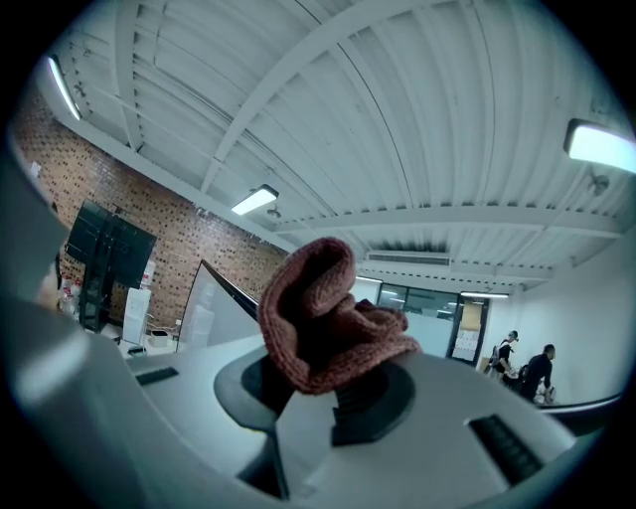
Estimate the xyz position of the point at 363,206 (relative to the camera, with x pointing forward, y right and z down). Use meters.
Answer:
(1.777, 0.590, -0.574)

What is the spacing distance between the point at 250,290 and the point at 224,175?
87.29 inches

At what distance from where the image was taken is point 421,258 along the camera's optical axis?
6.647ft

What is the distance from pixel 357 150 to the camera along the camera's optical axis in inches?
41.69

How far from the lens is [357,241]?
2831 millimetres

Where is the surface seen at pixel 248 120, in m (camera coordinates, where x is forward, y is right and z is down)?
(0.926, -0.544, -1.072)

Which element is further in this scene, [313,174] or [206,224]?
[206,224]

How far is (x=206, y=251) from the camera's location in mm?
2294

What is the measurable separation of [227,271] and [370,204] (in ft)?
8.754

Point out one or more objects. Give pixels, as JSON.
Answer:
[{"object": "cloth", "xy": [322, 313]}]

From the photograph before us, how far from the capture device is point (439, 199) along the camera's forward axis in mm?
1199

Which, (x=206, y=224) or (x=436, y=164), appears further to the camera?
(x=206, y=224)

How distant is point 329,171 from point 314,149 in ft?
0.916

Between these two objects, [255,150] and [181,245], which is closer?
[255,150]

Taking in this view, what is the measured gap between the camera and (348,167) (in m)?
1.267

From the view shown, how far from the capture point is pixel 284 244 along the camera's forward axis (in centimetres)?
351.0

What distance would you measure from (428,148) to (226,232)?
3049mm

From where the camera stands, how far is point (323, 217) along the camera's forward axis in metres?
2.337
